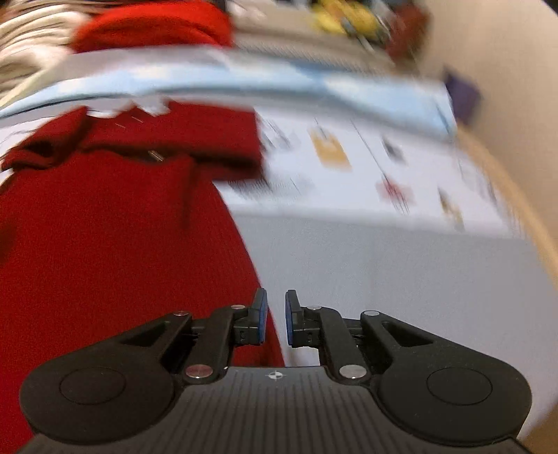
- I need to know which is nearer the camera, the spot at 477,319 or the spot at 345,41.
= spot at 477,319
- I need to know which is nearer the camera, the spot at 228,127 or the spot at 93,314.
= spot at 93,314
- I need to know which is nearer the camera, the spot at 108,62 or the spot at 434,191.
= spot at 434,191
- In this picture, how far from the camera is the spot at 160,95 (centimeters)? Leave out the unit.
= 55.9
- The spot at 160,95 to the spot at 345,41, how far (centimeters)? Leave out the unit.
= 101.1
